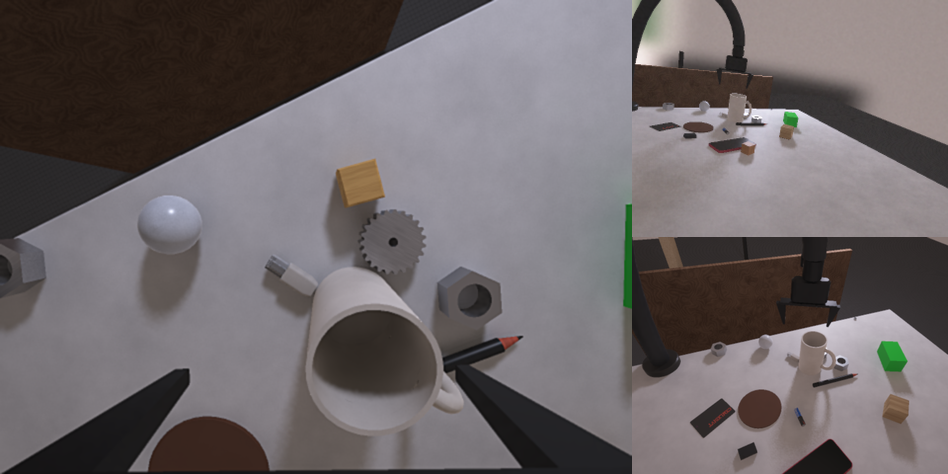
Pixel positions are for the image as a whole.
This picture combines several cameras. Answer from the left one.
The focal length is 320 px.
Where along the depth axis is the block at (359, 183), counting from the camera? -> Approx. 22.0 cm
Depth of the mug at (372, 357) from the viewer? -> Approx. 22.6 cm
What's the depth to the surface at (440, 201)? -> Approx. 24.7 cm
what is distance of the plug at (292, 276) to the camera -> Approx. 24.0 cm
Identify whichever of the ball at (169, 224) and the surface at (164, 39) lies farther from the camera. -> The surface at (164, 39)
Camera-to-gear at (400, 246) range? -> Approx. 23.4 cm
How far away does the nut at (482, 304) sit from the point where this was shot? -> Approx. 24.2 cm
Report the depth value at the surface at (128, 15). -> Approx. 50.6 cm
